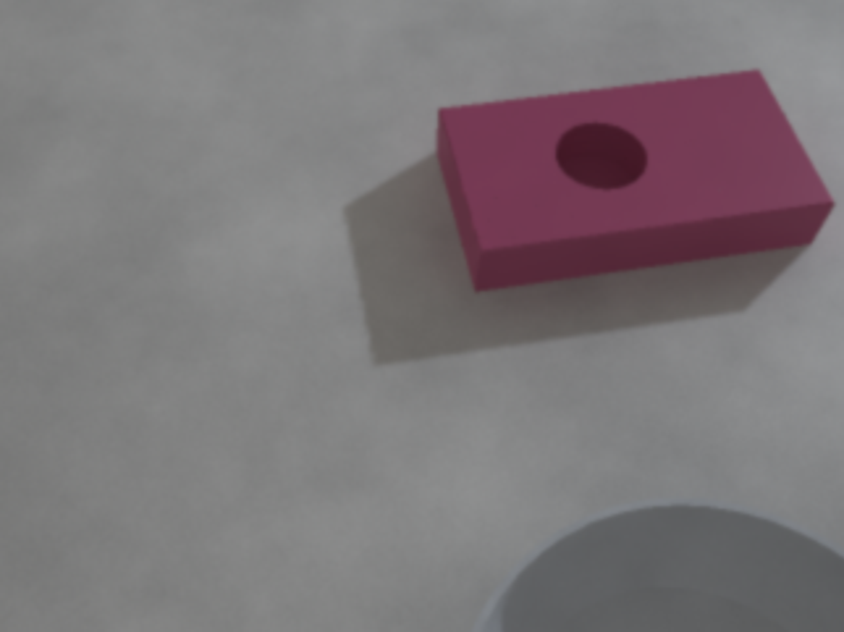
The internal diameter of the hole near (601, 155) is 2.4 cm.
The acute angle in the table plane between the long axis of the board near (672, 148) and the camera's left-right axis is 11°.
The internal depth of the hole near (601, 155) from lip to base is 1.2 cm.
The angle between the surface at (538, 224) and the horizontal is 0°.
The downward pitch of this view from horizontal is 55°.
